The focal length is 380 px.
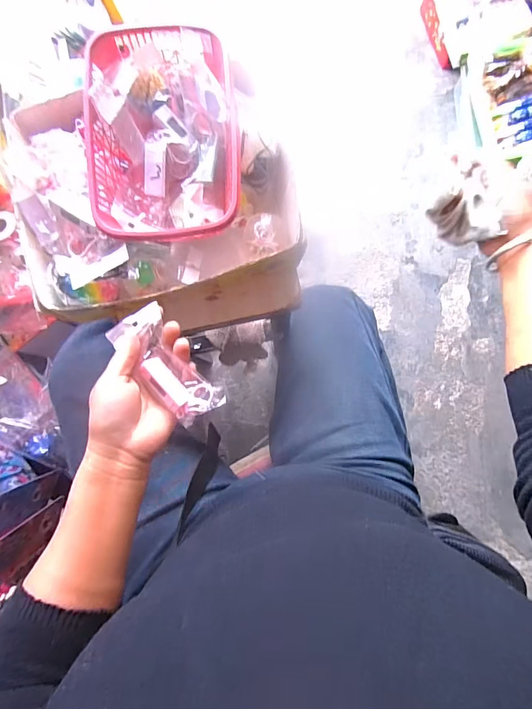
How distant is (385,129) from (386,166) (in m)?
0.102

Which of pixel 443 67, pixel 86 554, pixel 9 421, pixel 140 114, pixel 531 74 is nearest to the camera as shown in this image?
pixel 86 554

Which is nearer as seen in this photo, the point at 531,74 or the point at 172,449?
the point at 172,449

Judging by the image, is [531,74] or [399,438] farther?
[531,74]

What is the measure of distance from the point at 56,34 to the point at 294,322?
2.327ft

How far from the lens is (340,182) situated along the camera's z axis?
0.927m

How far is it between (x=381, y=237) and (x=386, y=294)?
0.137 metres

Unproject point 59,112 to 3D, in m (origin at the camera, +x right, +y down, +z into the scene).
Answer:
(-0.236, -0.278, 0.433)

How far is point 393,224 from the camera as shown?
89.3cm

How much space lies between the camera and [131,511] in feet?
1.110

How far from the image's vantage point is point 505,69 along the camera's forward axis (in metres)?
0.784

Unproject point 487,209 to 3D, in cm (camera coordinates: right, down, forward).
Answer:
(23.0, -15.1, 38.1)

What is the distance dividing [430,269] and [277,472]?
698 mm

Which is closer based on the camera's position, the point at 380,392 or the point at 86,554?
the point at 86,554

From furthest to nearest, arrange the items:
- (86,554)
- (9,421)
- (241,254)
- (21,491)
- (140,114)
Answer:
(9,421) → (21,491) → (241,254) → (140,114) → (86,554)

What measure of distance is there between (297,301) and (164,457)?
264 millimetres

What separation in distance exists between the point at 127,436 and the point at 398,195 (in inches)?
33.62

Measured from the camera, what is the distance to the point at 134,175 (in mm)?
418

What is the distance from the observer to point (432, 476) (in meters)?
0.835

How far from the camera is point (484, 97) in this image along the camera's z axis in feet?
2.643

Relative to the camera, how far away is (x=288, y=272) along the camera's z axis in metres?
0.459

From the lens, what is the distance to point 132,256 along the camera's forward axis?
1.382 feet

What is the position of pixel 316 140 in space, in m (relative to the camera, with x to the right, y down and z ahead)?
(0.127, -0.539, 0.931)
